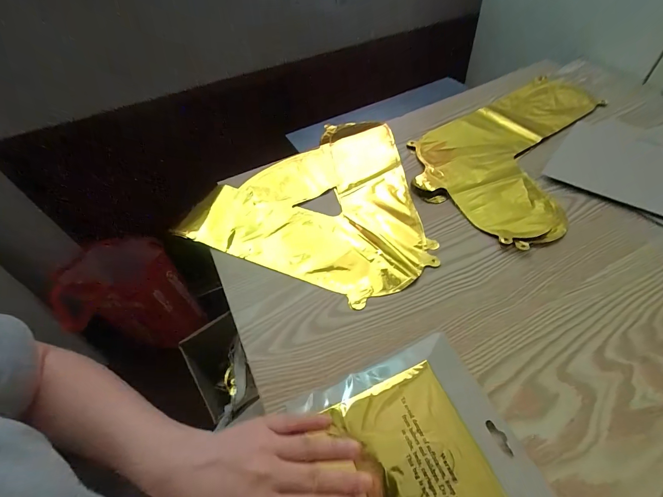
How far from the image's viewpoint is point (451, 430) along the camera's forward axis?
0.872ft

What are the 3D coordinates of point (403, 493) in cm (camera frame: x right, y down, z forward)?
(5.4, 18.3, 24.0)

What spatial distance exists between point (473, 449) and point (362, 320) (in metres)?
0.14

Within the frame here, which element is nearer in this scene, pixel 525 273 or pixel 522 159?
pixel 525 273

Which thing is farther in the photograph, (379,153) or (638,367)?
(379,153)

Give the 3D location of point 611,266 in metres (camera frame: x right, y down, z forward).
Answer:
(0.315, 0.020, 0.361)

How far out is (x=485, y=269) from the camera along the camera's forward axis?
1.218 feet

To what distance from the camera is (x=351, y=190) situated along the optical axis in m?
0.48

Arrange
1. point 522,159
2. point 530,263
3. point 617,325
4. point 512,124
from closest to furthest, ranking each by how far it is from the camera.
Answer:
point 617,325
point 530,263
point 522,159
point 512,124

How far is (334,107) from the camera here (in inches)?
24.49

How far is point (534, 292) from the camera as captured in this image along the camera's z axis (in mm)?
347

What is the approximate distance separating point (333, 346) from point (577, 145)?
494 mm

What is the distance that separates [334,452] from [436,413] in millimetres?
91

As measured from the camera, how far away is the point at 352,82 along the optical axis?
568mm

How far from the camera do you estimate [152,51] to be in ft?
1.06

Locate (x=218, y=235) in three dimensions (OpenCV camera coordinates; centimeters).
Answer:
(-15.4, -1.8, 43.7)

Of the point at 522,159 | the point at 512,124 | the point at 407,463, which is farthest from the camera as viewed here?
the point at 512,124

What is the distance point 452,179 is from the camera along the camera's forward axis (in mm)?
469

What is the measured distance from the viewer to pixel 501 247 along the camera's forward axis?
0.39m

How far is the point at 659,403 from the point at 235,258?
43.8 cm

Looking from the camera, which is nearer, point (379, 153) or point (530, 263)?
point (530, 263)

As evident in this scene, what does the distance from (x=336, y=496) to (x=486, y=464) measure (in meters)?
0.12
